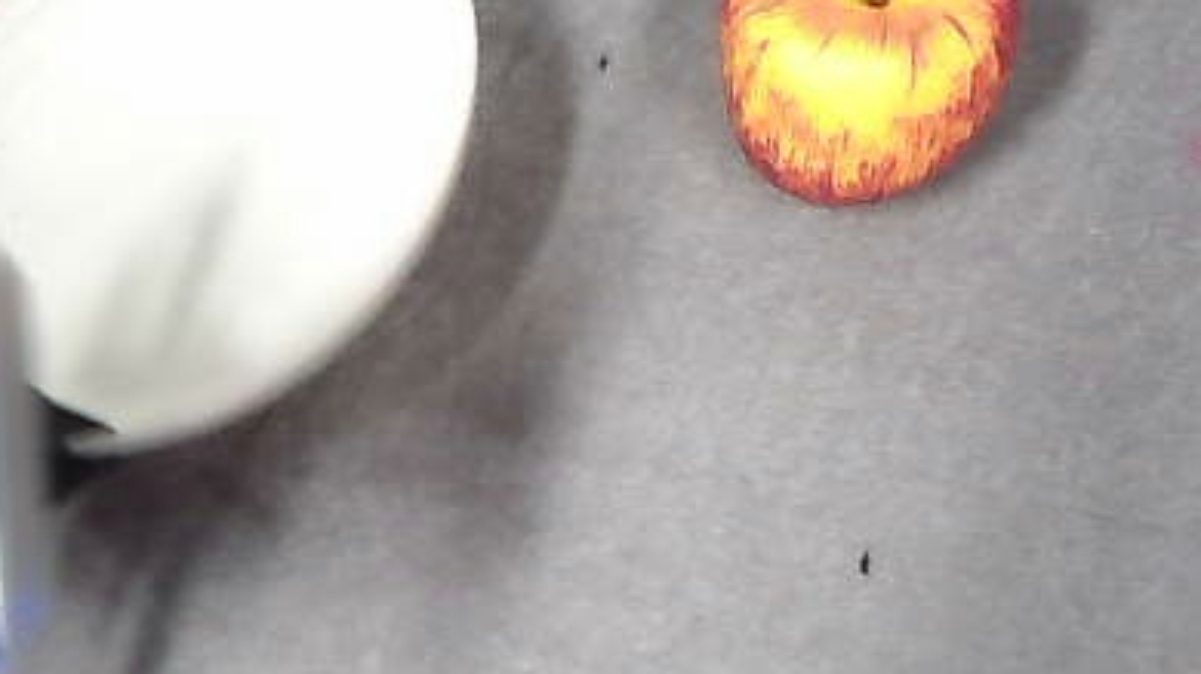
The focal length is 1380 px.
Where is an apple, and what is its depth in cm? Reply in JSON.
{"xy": [873, 29], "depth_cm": 30.8}
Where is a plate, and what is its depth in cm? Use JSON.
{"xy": [214, 121], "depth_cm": 43.0}
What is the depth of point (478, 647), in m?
0.357
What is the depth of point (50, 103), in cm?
45.0
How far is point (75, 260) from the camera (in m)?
0.427
